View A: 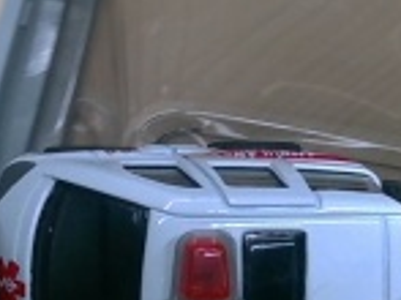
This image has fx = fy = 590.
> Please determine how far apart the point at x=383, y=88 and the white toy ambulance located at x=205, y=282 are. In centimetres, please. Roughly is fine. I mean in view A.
29
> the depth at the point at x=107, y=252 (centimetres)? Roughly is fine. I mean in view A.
8
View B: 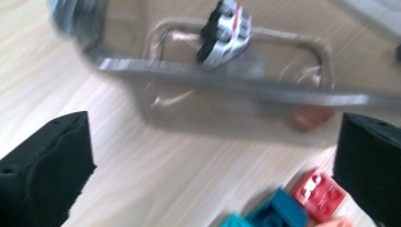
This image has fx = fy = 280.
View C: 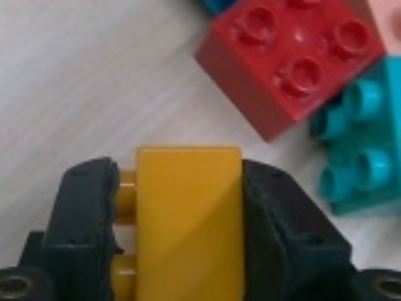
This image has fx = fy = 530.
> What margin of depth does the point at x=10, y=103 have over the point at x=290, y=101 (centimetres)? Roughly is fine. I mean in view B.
11
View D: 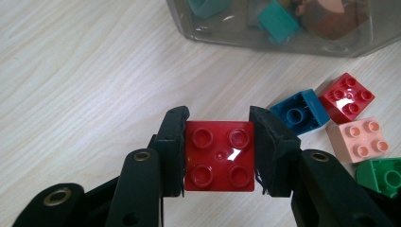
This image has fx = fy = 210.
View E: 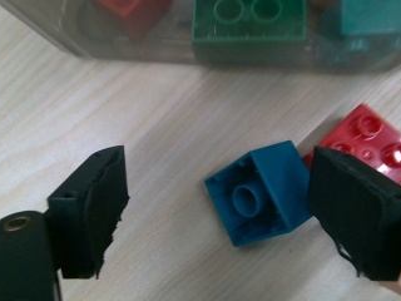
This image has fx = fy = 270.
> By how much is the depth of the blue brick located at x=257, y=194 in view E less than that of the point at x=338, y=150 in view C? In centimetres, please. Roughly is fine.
4
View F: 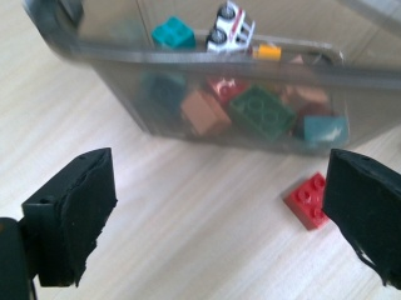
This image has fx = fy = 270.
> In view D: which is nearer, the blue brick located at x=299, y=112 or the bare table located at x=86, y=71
blue brick
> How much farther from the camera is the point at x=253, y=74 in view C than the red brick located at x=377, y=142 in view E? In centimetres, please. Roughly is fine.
2
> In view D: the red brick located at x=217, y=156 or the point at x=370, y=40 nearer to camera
red brick located at x=217, y=156
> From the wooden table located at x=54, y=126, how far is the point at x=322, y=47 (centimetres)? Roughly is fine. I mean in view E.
14
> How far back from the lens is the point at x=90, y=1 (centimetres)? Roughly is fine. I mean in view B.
14
